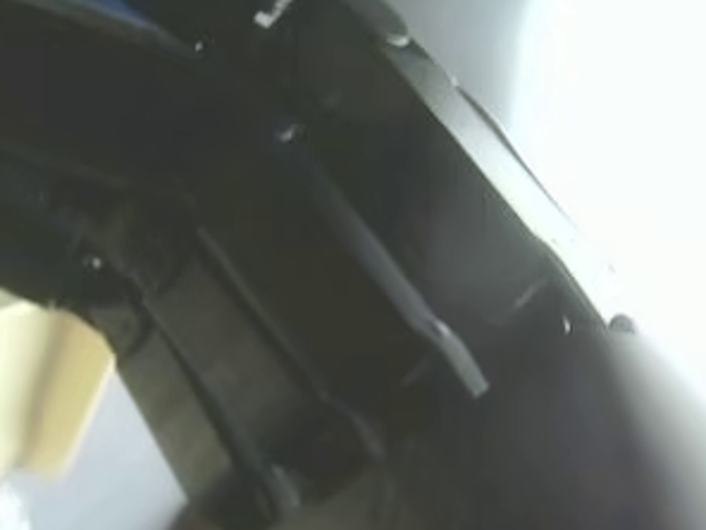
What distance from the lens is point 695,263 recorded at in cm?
32.6

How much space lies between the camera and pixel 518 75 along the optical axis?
12.68 inches

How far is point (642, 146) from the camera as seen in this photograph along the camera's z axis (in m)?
0.309

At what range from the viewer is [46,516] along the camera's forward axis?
0.915 ft

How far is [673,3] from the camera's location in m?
0.271
